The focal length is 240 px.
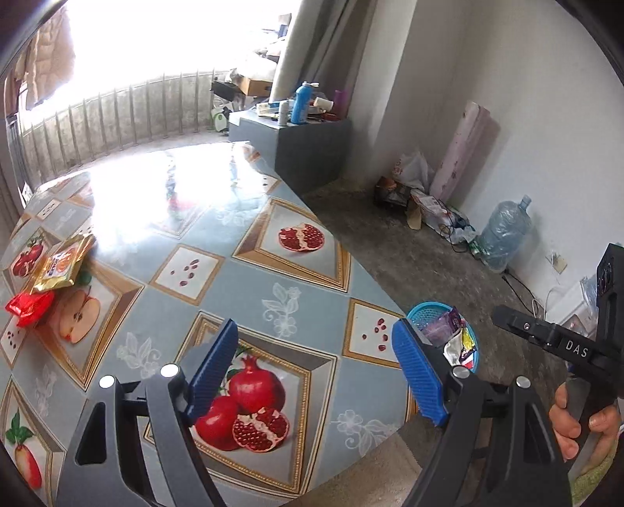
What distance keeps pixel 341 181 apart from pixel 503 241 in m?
1.06

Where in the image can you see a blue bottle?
(302, 103)

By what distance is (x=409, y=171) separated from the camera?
4.408 feet

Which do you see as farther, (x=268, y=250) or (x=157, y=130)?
(x=157, y=130)

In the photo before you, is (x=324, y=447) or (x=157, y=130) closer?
(x=324, y=447)

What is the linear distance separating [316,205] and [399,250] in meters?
0.47

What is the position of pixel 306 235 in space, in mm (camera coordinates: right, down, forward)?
(-6, -35, 310)

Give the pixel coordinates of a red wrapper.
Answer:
[29, 308]

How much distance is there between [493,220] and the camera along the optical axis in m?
1.10

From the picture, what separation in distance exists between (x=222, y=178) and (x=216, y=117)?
6.303 ft

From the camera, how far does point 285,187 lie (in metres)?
0.39

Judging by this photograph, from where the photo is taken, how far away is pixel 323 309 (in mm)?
240

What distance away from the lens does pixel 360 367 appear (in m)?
0.20

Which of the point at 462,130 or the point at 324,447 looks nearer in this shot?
the point at 324,447

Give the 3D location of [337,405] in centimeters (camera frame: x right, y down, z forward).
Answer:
(2.2, 11.9, 17.5)

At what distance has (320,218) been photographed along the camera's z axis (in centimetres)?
113.8

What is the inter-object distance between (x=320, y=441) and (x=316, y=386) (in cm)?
4.9

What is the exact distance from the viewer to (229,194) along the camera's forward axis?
0.35m

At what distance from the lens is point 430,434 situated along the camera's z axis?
20.93 inches
